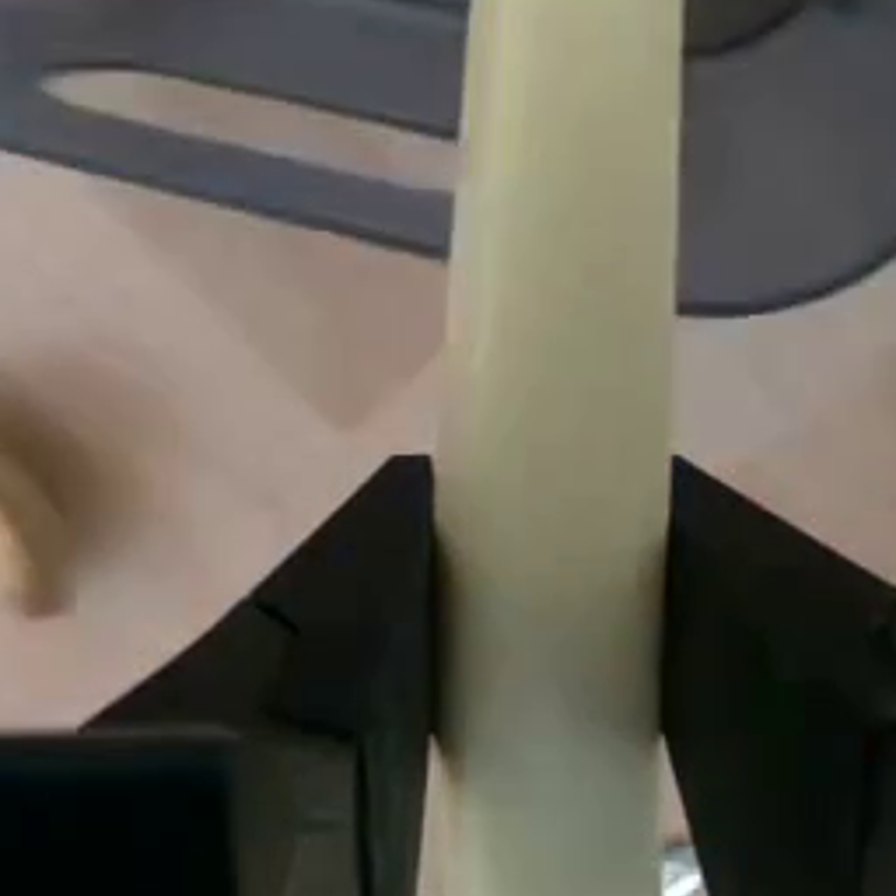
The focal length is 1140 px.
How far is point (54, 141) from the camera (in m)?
0.210
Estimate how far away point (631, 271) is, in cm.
8.5
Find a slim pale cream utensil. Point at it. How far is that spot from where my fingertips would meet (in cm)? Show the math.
Where the fingertips would meet: pixel (531, 500), depth ≈ 10.9 cm
Slim pale cream utensil: pixel (565, 232), depth ≈ 8.4 cm
Forward = object depth − fingertip depth = 8.4 − 10.9 = -2.5 cm
Right of the fingertips ≈ 0.0 cm
Down from the fingertips ≈ -2.4 cm
Total distance = √(forward² + right² + down²) = √((-2.5)² + 0.0² + (-2.4)²) = 3.5 cm
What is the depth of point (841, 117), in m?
0.174
